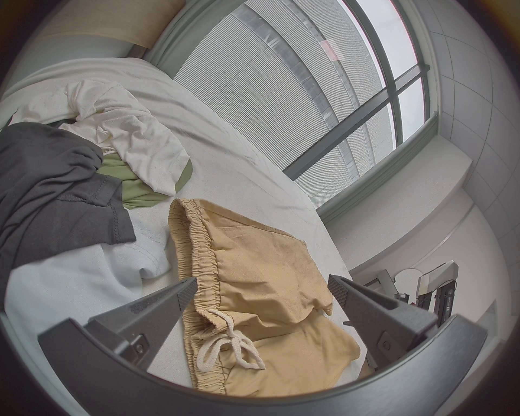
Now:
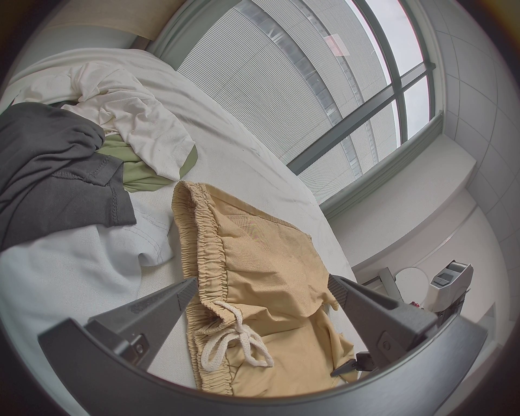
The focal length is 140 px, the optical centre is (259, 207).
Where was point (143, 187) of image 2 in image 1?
[141, 204]
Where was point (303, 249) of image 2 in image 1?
[298, 256]
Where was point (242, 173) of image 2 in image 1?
[237, 183]
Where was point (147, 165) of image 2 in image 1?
[144, 183]
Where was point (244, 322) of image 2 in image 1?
[235, 328]
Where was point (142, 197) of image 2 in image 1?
[141, 213]
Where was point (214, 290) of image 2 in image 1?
[208, 300]
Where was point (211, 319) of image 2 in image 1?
[205, 325]
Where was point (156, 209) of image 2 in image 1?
[154, 225]
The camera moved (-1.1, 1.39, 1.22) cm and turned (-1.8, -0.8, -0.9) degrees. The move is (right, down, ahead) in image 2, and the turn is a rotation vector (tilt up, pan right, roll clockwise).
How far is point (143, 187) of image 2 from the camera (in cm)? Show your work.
Match in image 1: (141, 204)
Lens distortion: too large to triangulate
Depth by eye ~ 14.6 cm
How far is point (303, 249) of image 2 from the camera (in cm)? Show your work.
Match in image 1: (298, 256)
Lens distortion: small
With the camera's turn undone = (298, 256) rotated by (1.8, 0.8, 0.9) degrees = (299, 252)
Parallax in x = 299 - 303 = -4 px, too small to triangulate
Depth by eye ~ 40.0 cm
